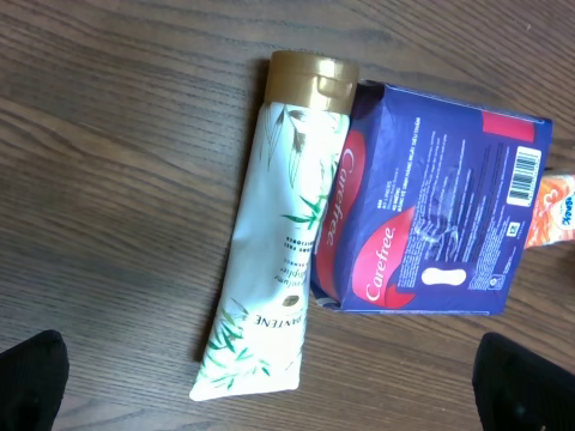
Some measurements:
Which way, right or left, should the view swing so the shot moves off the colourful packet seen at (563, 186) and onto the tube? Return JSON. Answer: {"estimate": "left"}
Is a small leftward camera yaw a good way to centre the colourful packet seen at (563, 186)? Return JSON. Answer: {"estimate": "no"}
